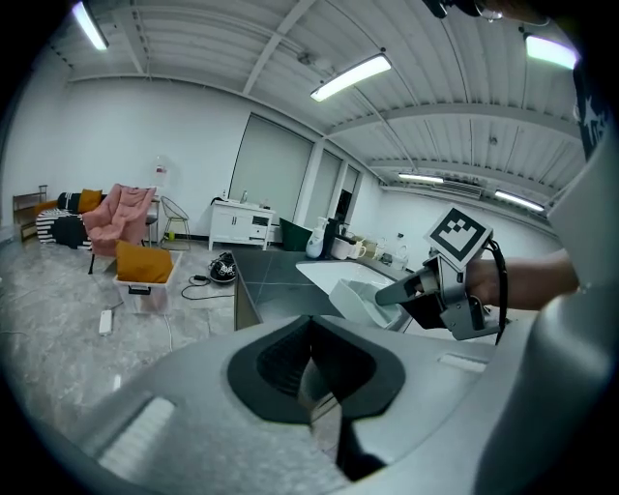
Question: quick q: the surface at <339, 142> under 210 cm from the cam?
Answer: no

